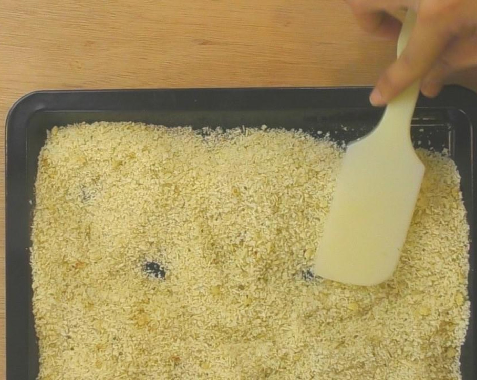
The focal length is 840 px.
What's the white silicone spatula at (373, 195)'s width?
around 2.2in
Looking at this photo, what's the depth of the white silicone spatula at (373, 195)?
around 23.3in
